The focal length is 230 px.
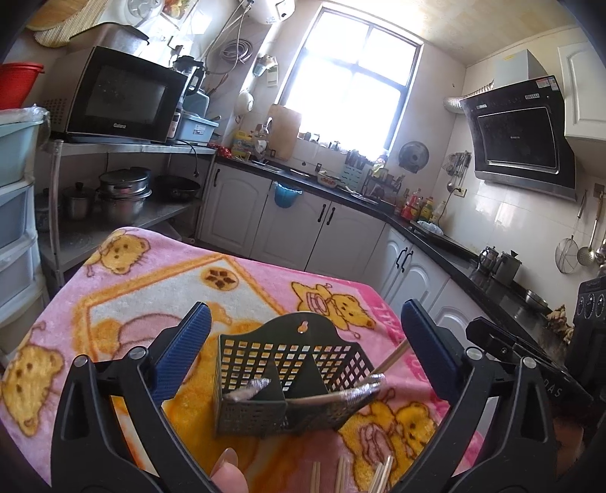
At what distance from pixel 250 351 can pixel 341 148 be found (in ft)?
6.585

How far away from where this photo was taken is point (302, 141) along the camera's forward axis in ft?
6.388

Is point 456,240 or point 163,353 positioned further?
point 456,240

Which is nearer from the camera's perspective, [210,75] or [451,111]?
[210,75]

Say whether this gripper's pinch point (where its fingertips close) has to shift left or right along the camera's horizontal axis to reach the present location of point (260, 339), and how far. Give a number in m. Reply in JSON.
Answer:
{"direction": "left", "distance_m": 0.045}

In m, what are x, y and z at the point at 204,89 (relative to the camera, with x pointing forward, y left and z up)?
(1.406, 0.754, 1.172)

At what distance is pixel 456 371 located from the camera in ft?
0.191

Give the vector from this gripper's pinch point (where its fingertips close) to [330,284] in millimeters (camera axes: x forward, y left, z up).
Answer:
(548, -83, -90)

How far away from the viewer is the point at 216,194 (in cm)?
151.6

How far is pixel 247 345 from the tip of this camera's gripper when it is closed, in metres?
0.138

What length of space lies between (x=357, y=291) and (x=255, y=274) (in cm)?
31.7

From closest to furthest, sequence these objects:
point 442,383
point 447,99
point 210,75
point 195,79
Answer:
1. point 442,383
2. point 195,79
3. point 210,75
4. point 447,99

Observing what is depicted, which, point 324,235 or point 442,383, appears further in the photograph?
point 324,235

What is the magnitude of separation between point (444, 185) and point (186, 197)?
2045 mm

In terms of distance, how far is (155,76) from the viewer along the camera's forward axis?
1.600 ft

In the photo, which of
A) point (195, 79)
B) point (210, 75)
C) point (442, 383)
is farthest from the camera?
point (210, 75)

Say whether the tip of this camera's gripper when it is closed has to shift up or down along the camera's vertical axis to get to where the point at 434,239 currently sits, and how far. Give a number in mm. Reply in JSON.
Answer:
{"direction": "up", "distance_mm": 46}

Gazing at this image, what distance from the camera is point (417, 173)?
1.921 metres

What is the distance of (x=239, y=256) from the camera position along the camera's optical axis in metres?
1.662

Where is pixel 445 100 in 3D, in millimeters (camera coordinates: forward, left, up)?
(1666, -1412, 1390)

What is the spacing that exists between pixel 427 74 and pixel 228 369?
2667 mm

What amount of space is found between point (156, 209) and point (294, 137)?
1.335 meters

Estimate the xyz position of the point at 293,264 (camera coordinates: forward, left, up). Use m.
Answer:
(1.675, 0.064, -0.158)

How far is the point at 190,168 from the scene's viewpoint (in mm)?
1465

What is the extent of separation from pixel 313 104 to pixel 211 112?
0.932 m

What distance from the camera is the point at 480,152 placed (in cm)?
118.9

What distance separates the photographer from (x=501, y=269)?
84.4cm
